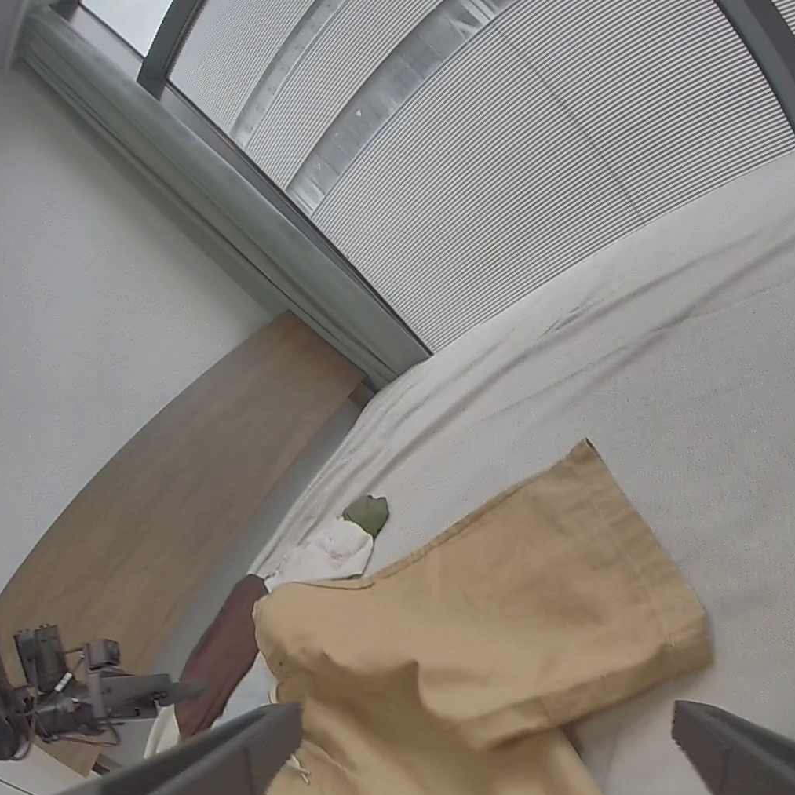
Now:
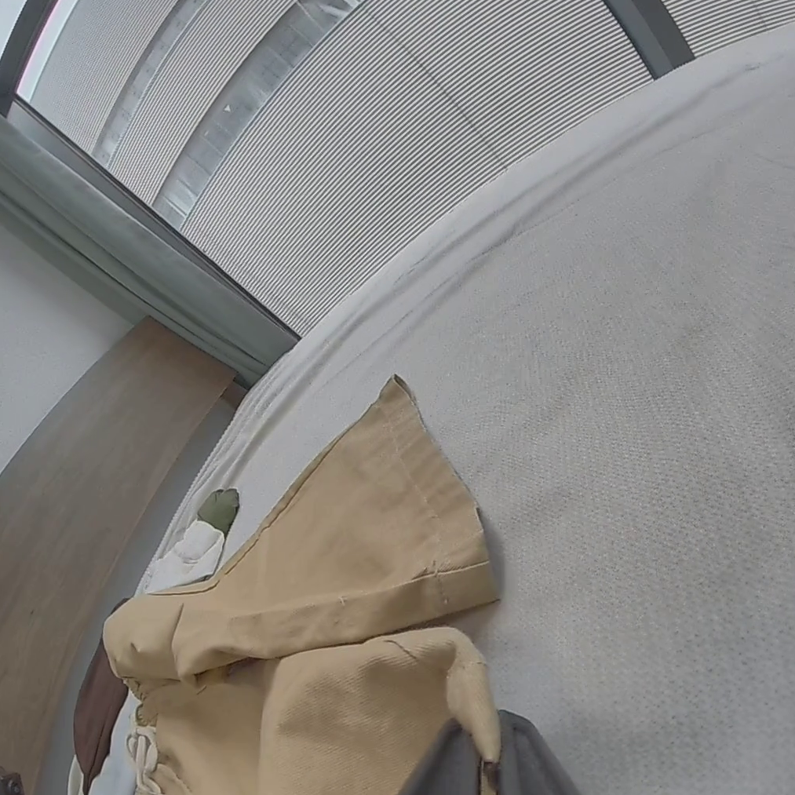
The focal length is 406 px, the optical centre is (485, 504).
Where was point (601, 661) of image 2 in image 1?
[794, 716]
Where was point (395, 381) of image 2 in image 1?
[587, 444]
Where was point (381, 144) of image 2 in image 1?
[532, 179]
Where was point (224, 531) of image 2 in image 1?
[372, 535]
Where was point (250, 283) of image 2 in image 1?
[390, 294]
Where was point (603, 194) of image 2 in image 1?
[780, 297]
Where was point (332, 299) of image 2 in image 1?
[463, 320]
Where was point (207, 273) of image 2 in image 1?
[351, 279]
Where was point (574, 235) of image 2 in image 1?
[756, 338]
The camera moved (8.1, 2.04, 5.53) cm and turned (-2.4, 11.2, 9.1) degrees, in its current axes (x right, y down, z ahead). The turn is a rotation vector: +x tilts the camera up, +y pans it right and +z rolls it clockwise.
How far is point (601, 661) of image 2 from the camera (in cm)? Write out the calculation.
Match in image 1: (794, 716)
Lens distortion: too large to triangulate
Estimated depth ≈ 10.4 cm
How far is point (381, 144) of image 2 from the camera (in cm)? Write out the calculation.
Match in image 1: (532, 179)
Lens distortion: too large to triangulate
Estimated depth ≈ 84.3 cm
